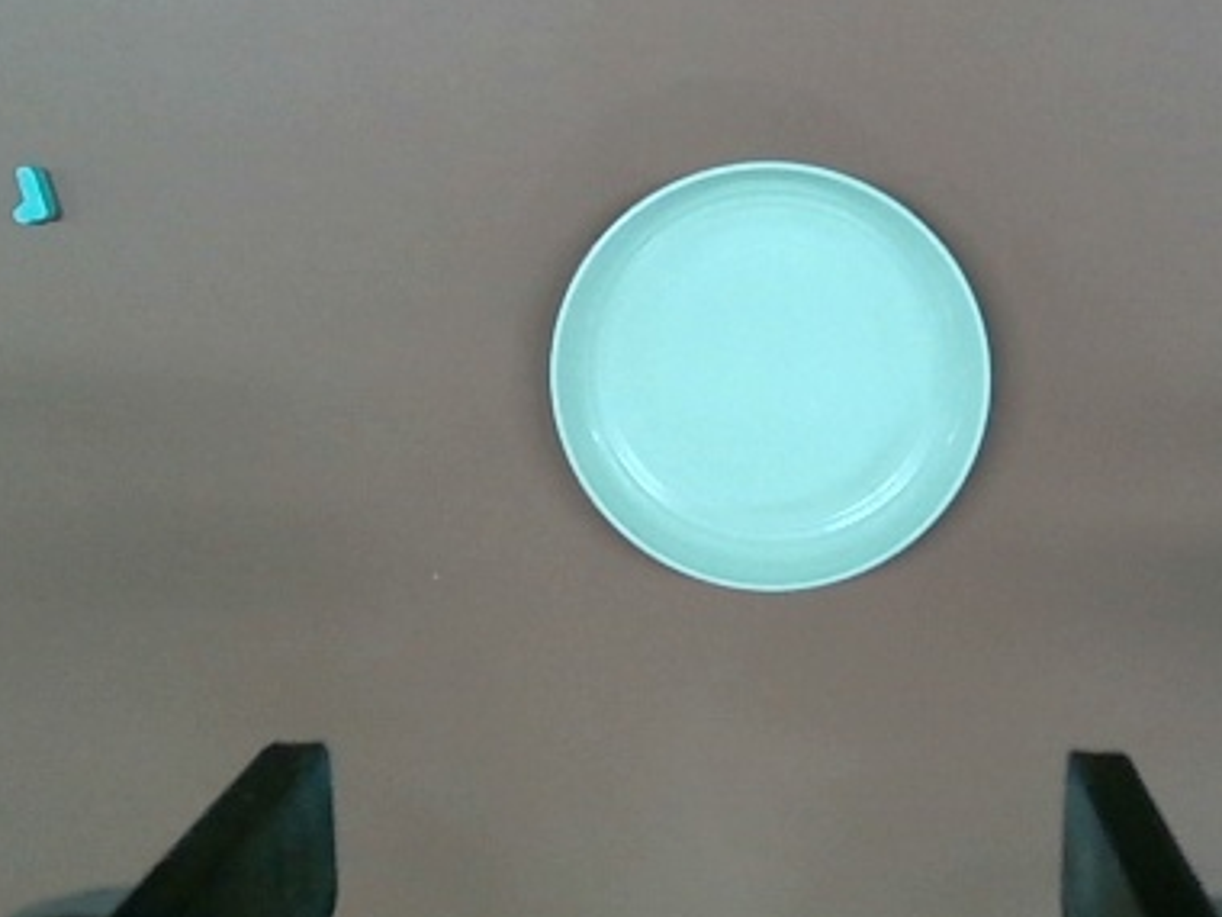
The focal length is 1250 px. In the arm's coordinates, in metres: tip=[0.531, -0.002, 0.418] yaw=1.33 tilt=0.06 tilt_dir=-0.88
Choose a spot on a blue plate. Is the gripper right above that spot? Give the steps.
Blue plate: at (766, 361)
Where the gripper would land: (793, 308)
Error right in the image: about -0.012 m
Error up in the image: about -0.026 m
Image right, in the arm's axes = (cos(yaw), sin(yaw)) = (cos(1.33), sin(1.33)) = (0.238, 0.971)
Image up, in the arm's axes = (-sin(yaw), cos(yaw)) = (-0.971, 0.238)
Move = error right * image right + error up * image up = -0.012 * (0.238, 0.971) + (-0.026) * (-0.971, 0.238) = (0.022, -0.018) m
Goal = tip + move = (0.531, -0.002) + (0.022, -0.018) = (0.553, -0.020) m
Length of the move = sqrt(0.022^2 + (-0.018)^2) = 0.028 m
Lined up (within 0.02 m)? 0.028 >= 0.02, so no
